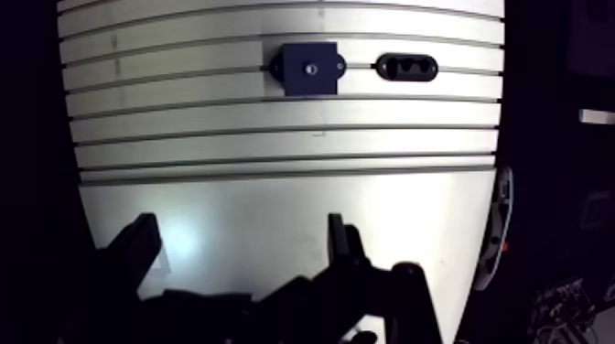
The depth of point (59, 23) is 18.5 inches.
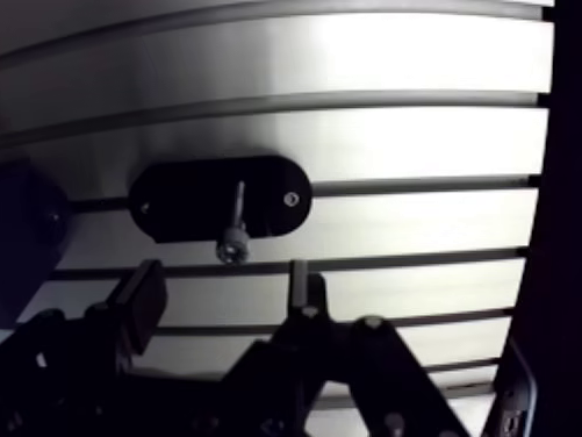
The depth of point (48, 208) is 9.7 inches.
